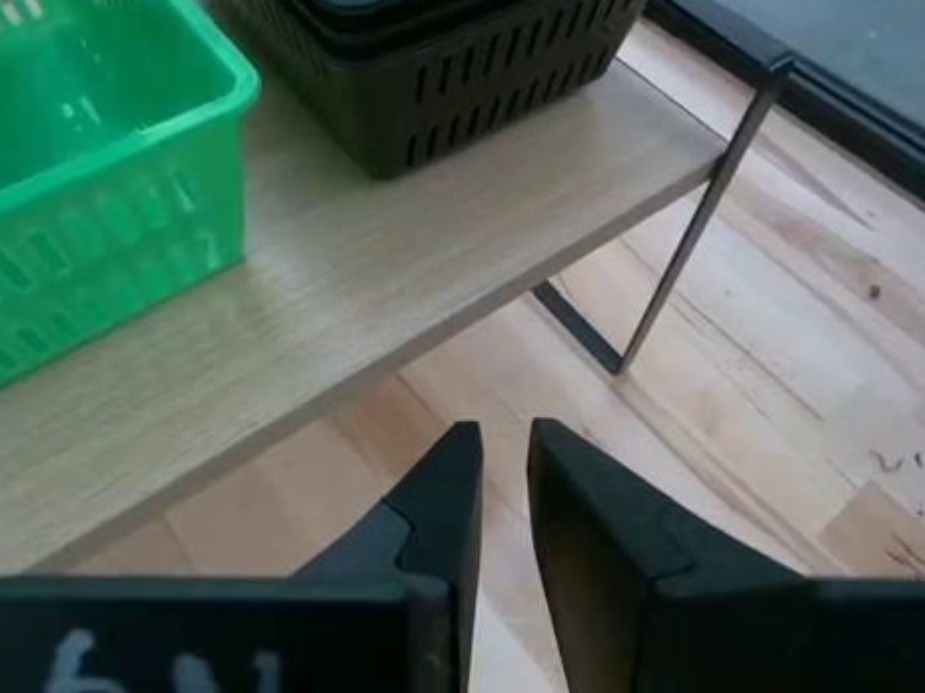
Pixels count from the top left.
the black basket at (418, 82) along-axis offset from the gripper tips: 0.078 m
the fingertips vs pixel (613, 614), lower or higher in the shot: Higher
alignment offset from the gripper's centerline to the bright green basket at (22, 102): Left by 0.148 m, up by 0.053 m
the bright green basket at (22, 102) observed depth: 0.213 m
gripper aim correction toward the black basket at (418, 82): Left by 0.016 m, up by 0.057 m
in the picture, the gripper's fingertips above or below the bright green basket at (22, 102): Below
